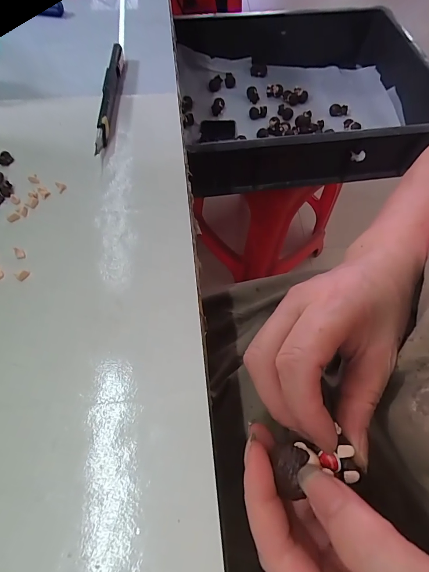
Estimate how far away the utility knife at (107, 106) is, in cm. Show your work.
Edges: (119, 43), (96, 155)
Real size across the line of sight ≈ 9.8 cm
Size in the image = √((119 − 96)² + (155 − 43)²) = 114 px
Focal length ≈ 330 px
Distance = focal length × real size / size in the image = 330 × 9.8 / 114 = 28.4 cm
